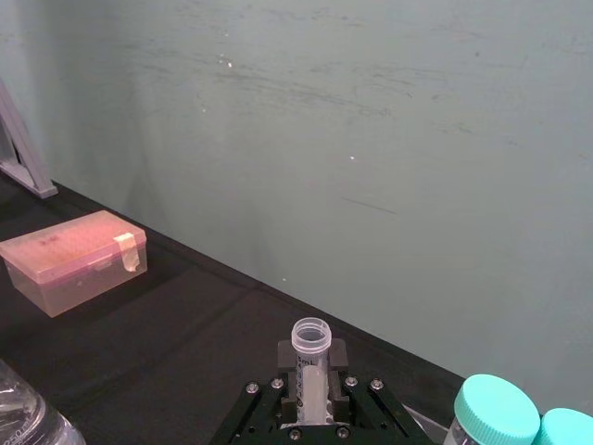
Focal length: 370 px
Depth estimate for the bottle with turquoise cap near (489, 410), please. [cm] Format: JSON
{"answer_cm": 16.3}
